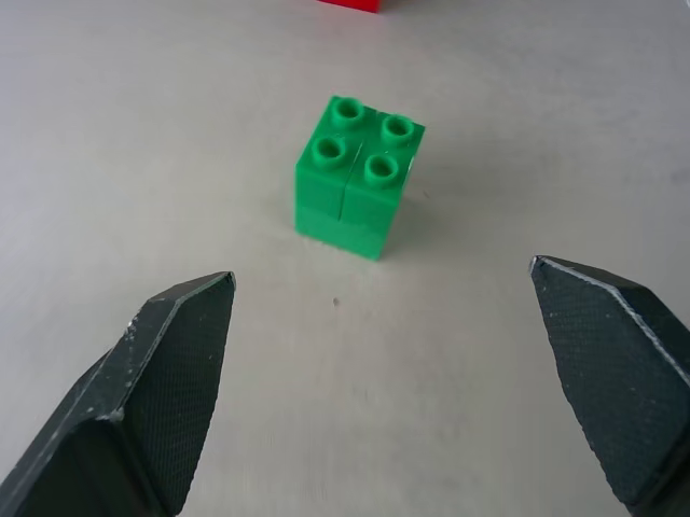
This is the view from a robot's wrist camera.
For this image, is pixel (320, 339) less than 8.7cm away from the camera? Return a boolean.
false
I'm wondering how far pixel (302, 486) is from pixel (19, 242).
about 116mm
